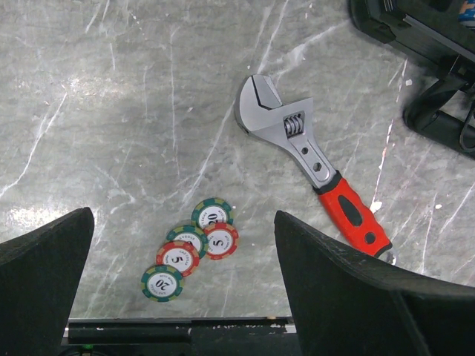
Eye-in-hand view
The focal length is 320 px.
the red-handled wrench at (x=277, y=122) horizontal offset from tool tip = right: 76 mm
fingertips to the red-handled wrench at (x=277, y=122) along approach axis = 132 mm
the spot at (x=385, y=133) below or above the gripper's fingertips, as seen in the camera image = above
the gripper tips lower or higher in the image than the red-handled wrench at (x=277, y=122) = lower
